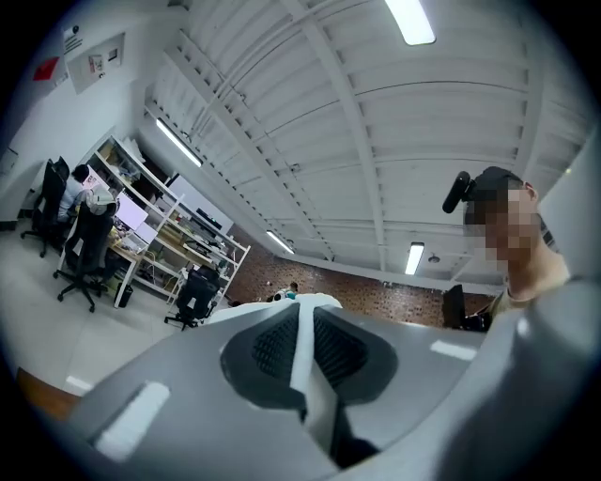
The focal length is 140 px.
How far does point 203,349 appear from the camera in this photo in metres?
0.051

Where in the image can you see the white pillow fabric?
(302,343)
